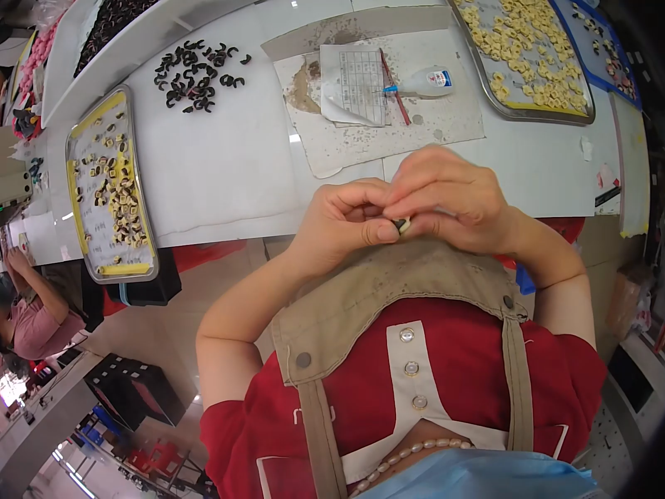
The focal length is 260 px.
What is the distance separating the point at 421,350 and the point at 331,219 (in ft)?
0.444

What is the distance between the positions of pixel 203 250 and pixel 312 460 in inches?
36.55

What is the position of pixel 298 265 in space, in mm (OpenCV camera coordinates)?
(-31, 15, 229)

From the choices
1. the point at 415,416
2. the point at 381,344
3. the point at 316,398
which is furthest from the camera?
the point at 381,344

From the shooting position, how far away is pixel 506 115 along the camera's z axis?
0.767 feet

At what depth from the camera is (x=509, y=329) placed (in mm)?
162

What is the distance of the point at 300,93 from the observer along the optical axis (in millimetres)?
261

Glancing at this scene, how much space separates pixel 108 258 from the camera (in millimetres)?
362

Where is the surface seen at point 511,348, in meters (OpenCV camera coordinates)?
(0.142, 0.075, 0.153)

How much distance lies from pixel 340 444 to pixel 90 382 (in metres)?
2.781

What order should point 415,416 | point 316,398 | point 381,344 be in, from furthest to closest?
1. point 381,344
2. point 316,398
3. point 415,416

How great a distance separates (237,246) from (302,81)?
2.822ft

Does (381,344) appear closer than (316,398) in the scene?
No

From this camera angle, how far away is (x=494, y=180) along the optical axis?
15.3 cm

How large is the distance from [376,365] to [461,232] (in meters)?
0.128

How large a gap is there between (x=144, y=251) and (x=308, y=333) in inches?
13.13

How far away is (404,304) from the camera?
210 millimetres

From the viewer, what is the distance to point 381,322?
0.211 m

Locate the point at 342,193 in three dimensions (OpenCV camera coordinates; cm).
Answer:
(0.9, -4.5, 20.6)

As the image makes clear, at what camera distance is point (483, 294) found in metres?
0.172

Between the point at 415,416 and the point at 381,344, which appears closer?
the point at 415,416

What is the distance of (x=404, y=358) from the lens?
195mm
